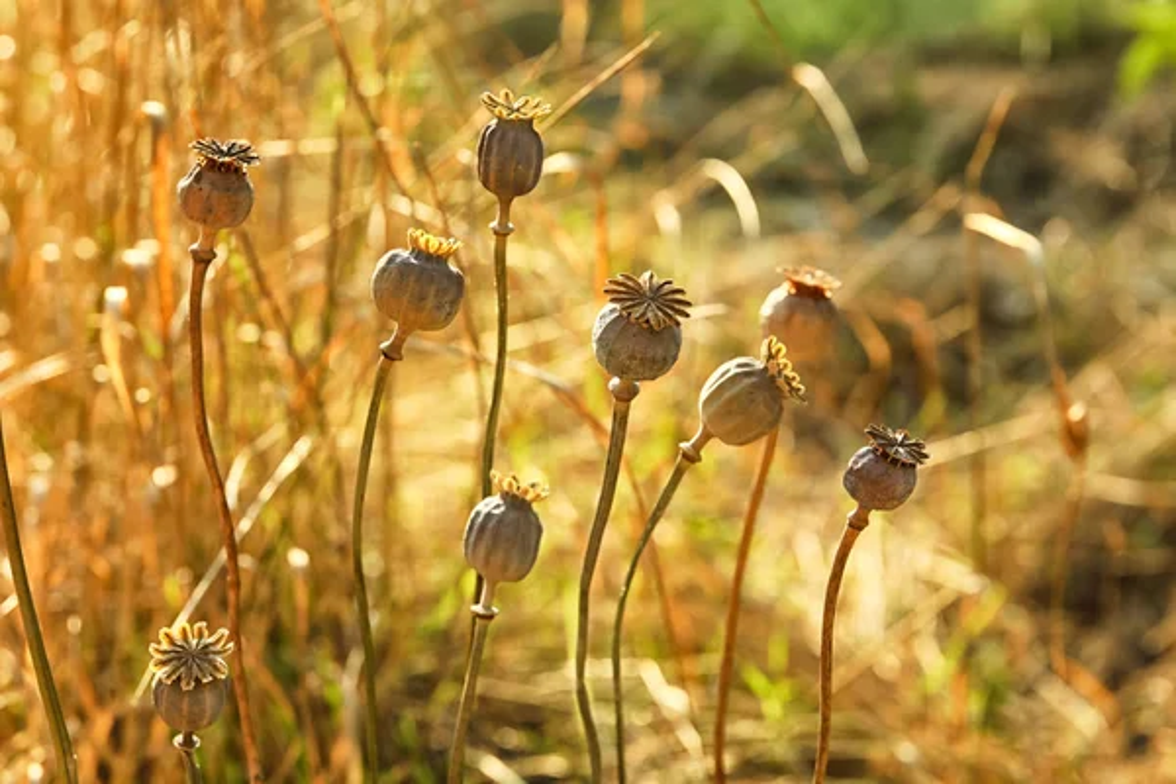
Would the bent stem at 498,375 be more than 1.8 m from the camera in this shot?
no

Give me the depth of the curved stem at 220,502. I need it in meters. Leave out the unit.
0.807

Find the distance between the tall green stem at 592,555 and the camera. I need it in meters. Leave out the unit.
0.791

